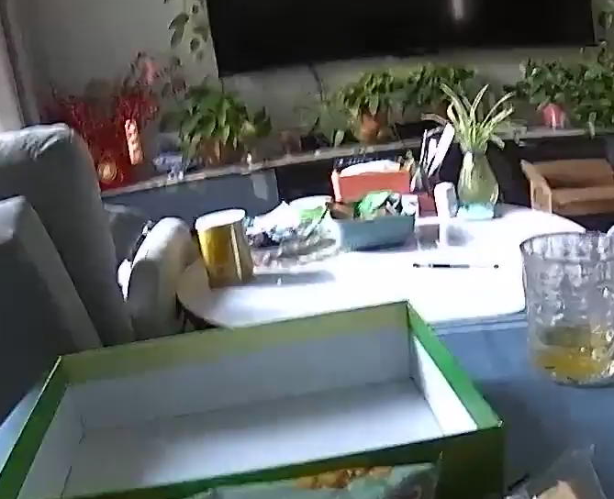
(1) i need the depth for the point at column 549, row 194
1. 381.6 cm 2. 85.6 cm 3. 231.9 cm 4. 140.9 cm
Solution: 3.
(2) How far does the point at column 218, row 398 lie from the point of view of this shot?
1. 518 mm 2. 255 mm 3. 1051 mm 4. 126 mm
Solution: 1.
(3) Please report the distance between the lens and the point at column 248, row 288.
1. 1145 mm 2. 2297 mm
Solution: 1.
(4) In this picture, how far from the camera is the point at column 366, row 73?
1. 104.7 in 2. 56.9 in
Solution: 1.
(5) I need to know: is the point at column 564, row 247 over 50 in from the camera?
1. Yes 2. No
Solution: 2.
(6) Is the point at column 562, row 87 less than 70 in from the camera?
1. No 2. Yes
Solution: 1.
